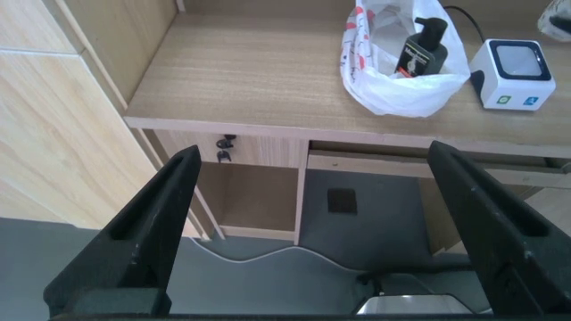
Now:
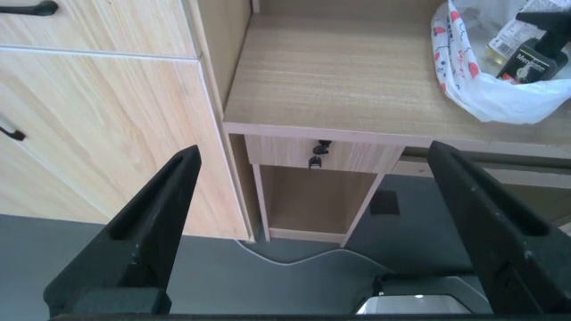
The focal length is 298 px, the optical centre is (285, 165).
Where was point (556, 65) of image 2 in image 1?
[434, 58]
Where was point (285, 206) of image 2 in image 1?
[238, 204]
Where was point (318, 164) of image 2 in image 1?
[227, 158]
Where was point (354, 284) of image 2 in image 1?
[306, 282]
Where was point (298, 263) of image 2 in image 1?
[251, 261]
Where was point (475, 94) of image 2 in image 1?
[365, 88]
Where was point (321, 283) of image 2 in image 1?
[273, 281]
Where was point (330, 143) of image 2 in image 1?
[235, 137]
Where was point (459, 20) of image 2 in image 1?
[360, 15]
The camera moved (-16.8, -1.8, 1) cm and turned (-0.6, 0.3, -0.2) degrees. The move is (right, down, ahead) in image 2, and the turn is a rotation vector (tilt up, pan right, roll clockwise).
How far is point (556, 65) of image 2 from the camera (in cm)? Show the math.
In image 1: (434, 58)
Lens distortion: small
Without the rotation = (434, 58) rotated by (0.6, -0.3, 0.2) degrees = (433, 55)
Shift in x = 433 - 556 = -123 px
Pixels from centre = 433 - 285 = 148 px
Depth = (focal length × move right - pixels from centre × move ahead) / shift = (298 × (-16.8) - 148 × 1) / (-123) = (-5006.4 - 148) / (-123) = -5154.4 / (-123) = 41.9 cm
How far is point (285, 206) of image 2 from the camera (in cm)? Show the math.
In image 1: (238, 204)
Lens distortion: small
Without the rotation = (238, 204) rotated by (0.6, -0.3, 0.2) degrees = (236, 201)
Shift in x = 236 - 285 = -49 px
Pixels from centre = 236 - 285 = -49 px
Depth = (focal length × move right - pixels from centre × move ahead) / shift = (298 × (-16.8) - (-49) × 1) / (-49) = (-5006.4 - (-49)) / (-49) = -4957.4 / (-49) = 101.2 cm
